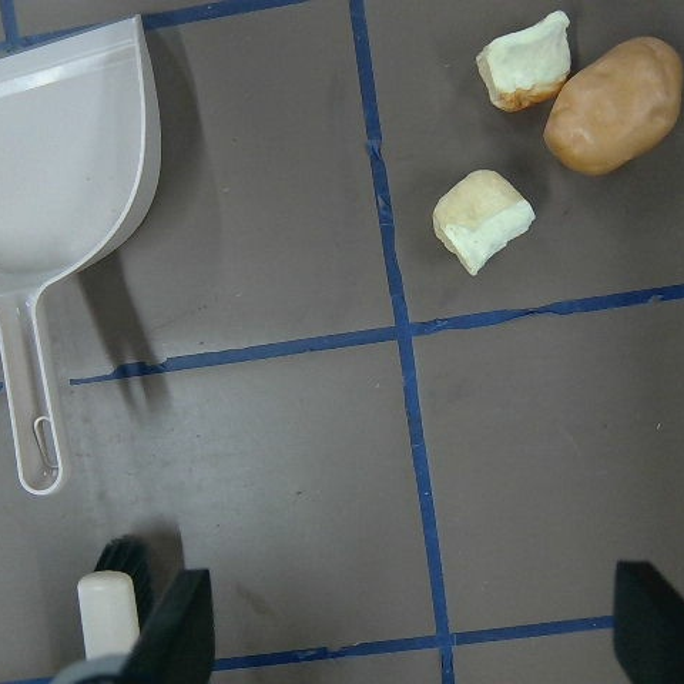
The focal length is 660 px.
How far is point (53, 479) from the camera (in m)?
0.407
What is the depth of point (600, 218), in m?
0.460
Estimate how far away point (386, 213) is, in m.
0.467
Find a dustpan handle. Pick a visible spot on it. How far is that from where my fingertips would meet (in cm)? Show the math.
Where the fingertips would meet: at (407, 580), depth ≈ 16.0 cm
Dustpan handle: at (32, 391), depth ≈ 41.9 cm
Ahead = object depth − fingertip depth = 41.9 − 16.0 = 25.9 cm
Right of the fingertips ≈ -21.9 cm
Down from the fingertips ≈ -2.7 cm
Straight-line distance = √(ahead² + right² + down²) = √(25.9² + (-21.9)² + (-2.7)²) = 34.0 cm
